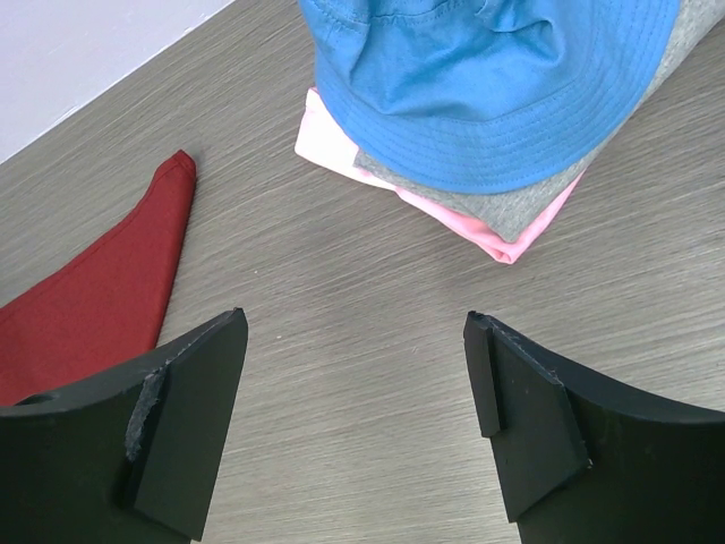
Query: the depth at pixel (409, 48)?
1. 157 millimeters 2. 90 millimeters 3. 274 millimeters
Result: 3
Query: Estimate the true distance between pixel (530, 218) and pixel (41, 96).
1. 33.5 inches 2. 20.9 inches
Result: 2
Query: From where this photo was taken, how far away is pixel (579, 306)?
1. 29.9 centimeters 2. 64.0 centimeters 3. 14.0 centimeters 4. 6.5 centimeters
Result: 1
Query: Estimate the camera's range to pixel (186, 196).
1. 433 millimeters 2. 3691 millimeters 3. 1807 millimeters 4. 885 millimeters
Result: 1
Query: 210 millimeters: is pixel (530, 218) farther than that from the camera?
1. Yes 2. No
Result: 1
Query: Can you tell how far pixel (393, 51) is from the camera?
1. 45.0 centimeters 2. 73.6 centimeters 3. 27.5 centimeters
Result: 3
